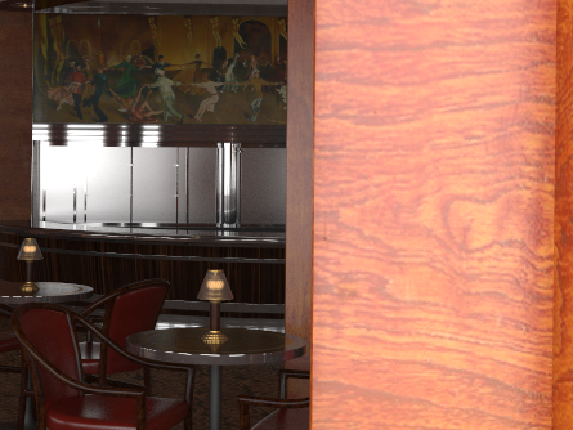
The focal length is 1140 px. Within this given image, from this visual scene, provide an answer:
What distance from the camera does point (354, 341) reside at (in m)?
2.05

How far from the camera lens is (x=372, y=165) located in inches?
80.2

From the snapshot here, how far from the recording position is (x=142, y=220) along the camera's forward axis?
14.0 meters

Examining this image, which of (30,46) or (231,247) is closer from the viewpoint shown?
(231,247)

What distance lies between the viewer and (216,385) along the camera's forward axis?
4.08m

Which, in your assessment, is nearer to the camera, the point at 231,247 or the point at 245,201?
the point at 231,247

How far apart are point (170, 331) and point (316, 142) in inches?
92.6

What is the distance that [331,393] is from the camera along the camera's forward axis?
2055 mm

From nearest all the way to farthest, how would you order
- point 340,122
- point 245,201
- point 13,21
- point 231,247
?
point 340,122, point 231,247, point 13,21, point 245,201

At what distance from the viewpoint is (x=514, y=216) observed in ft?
6.73

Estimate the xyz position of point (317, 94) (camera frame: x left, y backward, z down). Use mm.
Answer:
(-53, -2029, -213)

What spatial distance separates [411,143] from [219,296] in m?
2.08

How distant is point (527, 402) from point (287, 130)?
8.36 feet

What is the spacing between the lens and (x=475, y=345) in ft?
6.75

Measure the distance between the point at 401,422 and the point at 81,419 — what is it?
2157mm

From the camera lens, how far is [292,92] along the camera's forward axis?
4.49 m

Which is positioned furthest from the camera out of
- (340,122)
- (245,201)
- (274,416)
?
(245,201)

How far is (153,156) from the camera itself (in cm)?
1401

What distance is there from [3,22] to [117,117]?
1783 millimetres

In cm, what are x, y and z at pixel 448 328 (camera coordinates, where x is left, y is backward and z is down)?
(-28, -206, 20)

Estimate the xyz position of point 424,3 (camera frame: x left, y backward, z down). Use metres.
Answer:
(-0.24, -2.03, -0.37)

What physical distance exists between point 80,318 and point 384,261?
2.63 m

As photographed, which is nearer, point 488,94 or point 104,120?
point 488,94
